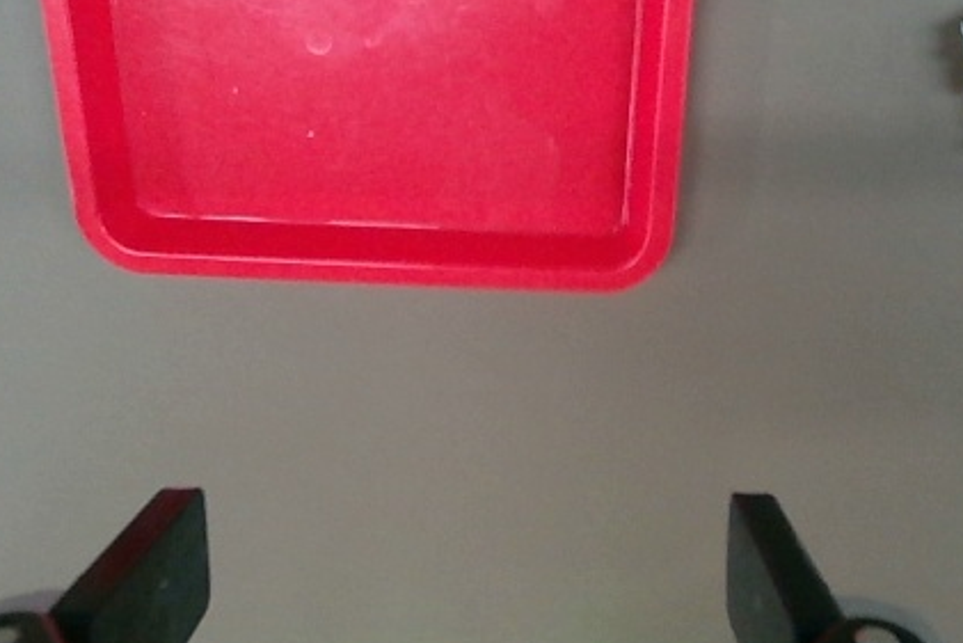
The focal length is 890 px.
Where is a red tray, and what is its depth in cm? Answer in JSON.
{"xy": [367, 12], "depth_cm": 47.6}
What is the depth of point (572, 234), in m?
0.516
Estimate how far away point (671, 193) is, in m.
0.480
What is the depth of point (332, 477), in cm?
58.5
